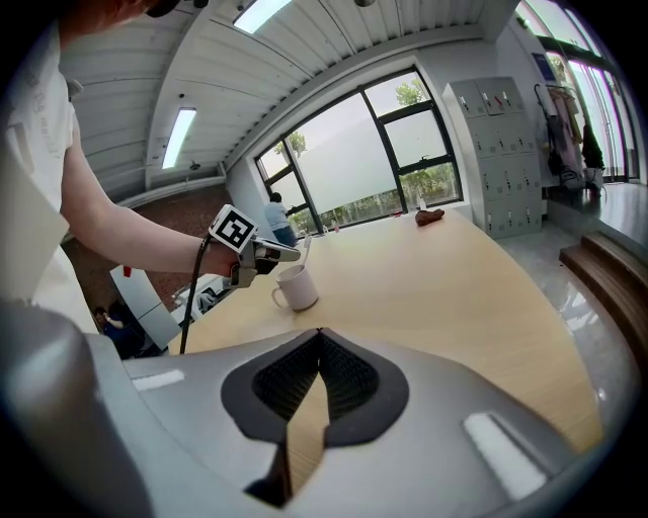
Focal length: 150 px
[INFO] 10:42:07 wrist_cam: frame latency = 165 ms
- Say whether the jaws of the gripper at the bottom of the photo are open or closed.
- Tips together, nearly closed
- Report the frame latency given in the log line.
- 165 ms
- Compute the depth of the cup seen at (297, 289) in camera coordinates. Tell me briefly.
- Close to 0.35 m.
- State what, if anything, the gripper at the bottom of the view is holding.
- The gripper at the bottom of the view isn't holding anything.
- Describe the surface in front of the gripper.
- It is a light wood-coloured tabletop in a room with large windows.
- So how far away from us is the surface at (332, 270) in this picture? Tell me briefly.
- Looks like 0.51 m.
